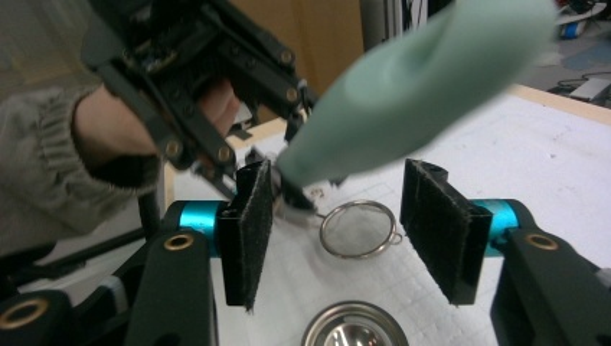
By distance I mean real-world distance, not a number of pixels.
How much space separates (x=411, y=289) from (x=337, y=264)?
0.216ft

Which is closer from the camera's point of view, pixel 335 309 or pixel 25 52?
pixel 335 309

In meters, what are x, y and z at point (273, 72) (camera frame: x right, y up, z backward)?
(-0.017, 0.052, -0.163)

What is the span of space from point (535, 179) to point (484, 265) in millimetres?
130

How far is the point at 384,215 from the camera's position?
0.321 m

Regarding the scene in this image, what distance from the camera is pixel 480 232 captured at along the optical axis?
6.7cm

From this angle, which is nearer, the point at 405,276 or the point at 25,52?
the point at 405,276

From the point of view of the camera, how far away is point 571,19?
2152 mm

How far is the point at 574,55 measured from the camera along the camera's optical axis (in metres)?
1.980

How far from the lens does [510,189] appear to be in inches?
12.36

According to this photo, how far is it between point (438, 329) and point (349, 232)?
11.6cm

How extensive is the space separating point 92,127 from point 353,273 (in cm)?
24.3

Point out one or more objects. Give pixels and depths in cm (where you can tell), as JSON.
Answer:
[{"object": "small wire strainer", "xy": [358, 229]}, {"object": "bowl", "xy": [353, 330], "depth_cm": 22.4}, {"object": "blurred handle", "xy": [418, 92]}]

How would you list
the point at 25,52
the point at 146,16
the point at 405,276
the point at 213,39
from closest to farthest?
the point at 146,16, the point at 213,39, the point at 405,276, the point at 25,52

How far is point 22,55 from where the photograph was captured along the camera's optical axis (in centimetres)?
186.4

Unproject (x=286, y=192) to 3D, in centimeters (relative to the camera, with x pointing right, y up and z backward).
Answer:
(-0.9, -0.9, -14.0)

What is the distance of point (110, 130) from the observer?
0.777ft

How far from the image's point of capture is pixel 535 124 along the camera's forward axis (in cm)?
39.2
